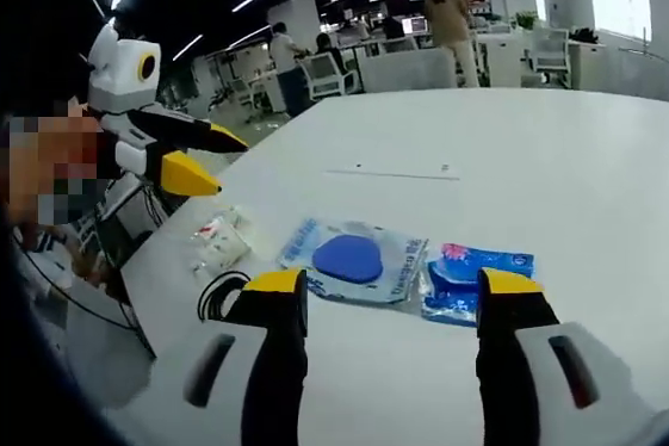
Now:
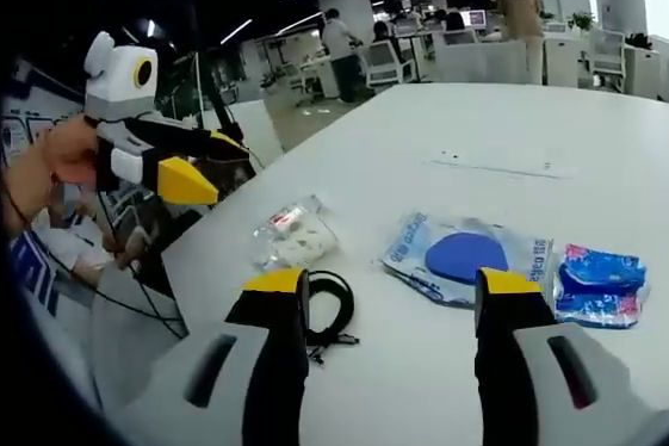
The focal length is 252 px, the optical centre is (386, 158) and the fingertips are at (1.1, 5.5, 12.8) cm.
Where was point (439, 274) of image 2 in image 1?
[323, 272]
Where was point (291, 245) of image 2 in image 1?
[210, 250]
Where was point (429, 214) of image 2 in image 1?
[321, 219]
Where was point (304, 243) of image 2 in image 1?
[219, 248]
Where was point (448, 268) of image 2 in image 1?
[331, 267]
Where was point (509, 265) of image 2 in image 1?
[383, 264]
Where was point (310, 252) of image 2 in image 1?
[224, 255]
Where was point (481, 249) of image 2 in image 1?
[361, 250]
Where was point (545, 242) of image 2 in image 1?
[420, 242]
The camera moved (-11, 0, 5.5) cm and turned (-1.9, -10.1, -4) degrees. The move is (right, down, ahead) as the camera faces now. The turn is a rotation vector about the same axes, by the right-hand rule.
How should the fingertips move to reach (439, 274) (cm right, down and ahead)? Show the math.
Match in image 1: (323, 272)
Lens distortion: too large to triangulate
Depth ~ 28.9 cm
Right of the camera ~ 6.6 cm
Down from the camera ~ 14.7 cm
Offset = (right, down, depth) - fingertips = (6.6, 14.7, 28.9) - (1.1, 5.5, 12.8) = (5.5, 9.2, 16.1) cm
Between the fingers? no
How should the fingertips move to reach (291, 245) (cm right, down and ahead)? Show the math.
Match in image 1: (210, 250)
Lens distortion: too large to triangulate
Depth ~ 32.6 cm
Right of the camera ~ -13.6 cm
Down from the camera ~ 12.4 cm
Offset = (right, down, depth) - fingertips = (-13.6, 12.4, 32.6) - (1.1, 5.5, 12.8) = (-14.7, 6.9, 19.8) cm
Between the fingers? no
